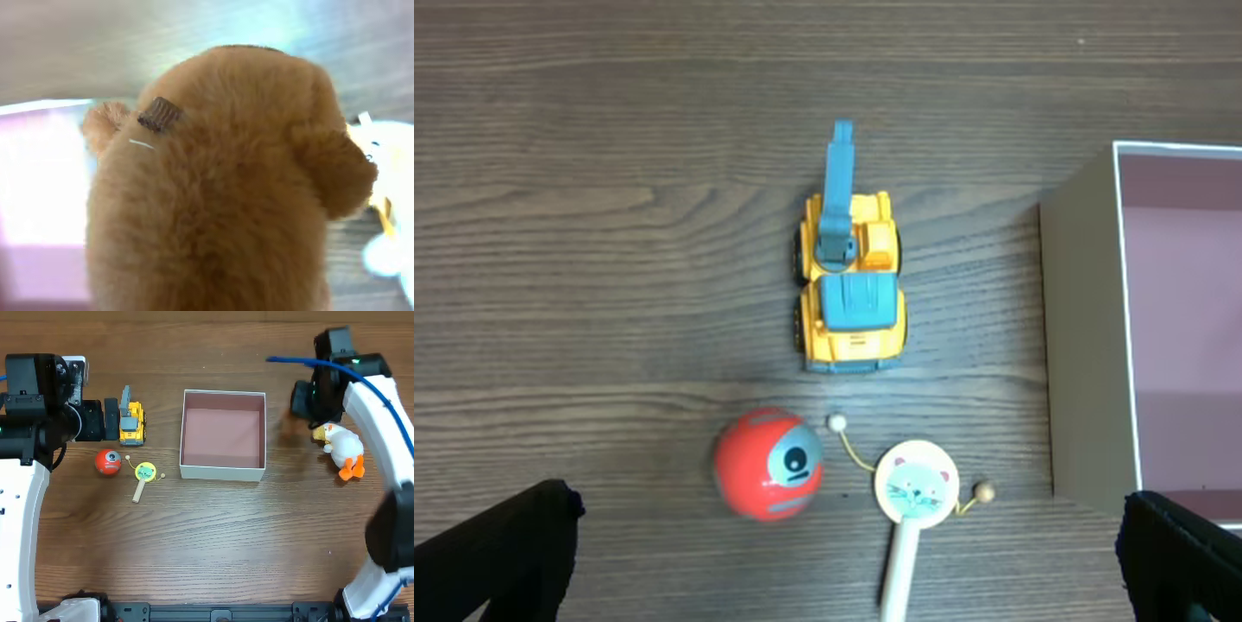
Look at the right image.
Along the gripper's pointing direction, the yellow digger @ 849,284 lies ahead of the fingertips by 19 cm.
